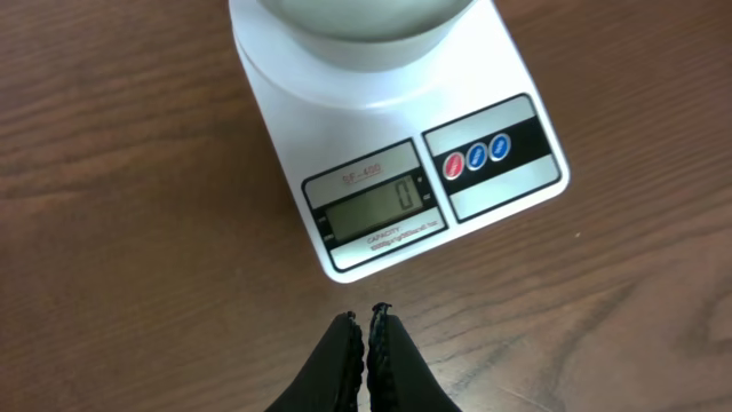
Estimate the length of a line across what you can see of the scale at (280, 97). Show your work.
Actual size ≈ 15.1 cm
Edges: (275, 148), (515, 47)
Size in pixels = √((515 - 275)² + (148 - 47)²) = 260 px
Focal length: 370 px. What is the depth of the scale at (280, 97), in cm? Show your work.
Distance from the camera = focal length · actual size / size in pixels = 370 · 15.1 / 260 = 21.5 cm
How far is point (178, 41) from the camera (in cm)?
23.9
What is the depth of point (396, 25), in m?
0.151
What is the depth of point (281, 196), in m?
0.224
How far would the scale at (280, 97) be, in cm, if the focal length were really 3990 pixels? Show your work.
Distance from the camera = focal length · actual size / size in pixels = 3990 · 15.1 / 260 = 231.7 cm
